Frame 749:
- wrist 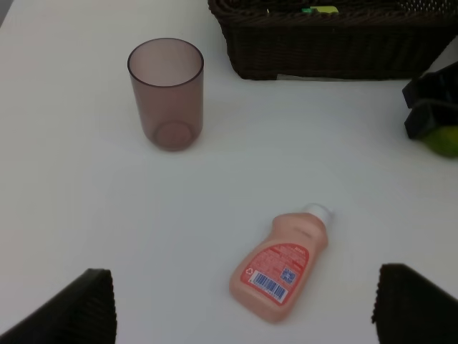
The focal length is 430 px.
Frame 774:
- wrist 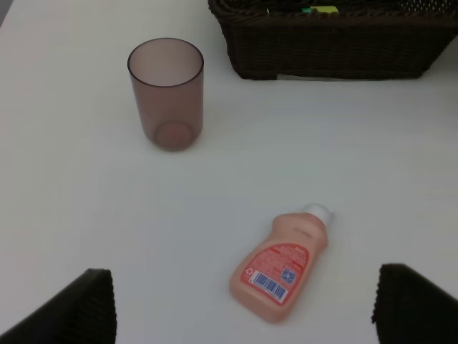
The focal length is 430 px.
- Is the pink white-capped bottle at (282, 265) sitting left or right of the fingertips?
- Right
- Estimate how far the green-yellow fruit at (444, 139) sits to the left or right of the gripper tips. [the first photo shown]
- Right by 21.5 centimeters
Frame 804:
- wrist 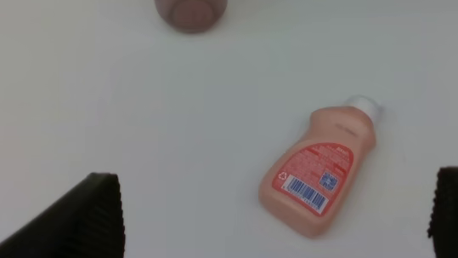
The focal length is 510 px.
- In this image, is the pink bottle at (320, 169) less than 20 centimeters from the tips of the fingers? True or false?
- False
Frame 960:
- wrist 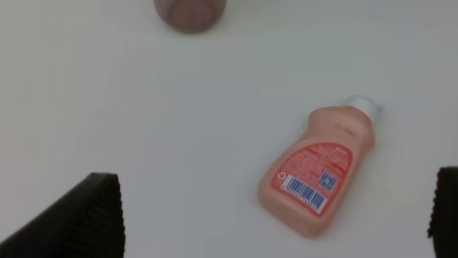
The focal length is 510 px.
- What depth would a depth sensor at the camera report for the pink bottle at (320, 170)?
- 36.2 centimeters
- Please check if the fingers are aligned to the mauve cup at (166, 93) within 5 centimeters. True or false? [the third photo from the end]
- False
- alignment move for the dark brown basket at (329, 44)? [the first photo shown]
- Right by 10.5 centimeters / up by 2.0 centimeters
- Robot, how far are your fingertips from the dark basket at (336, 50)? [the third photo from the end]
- 41.7 centimeters
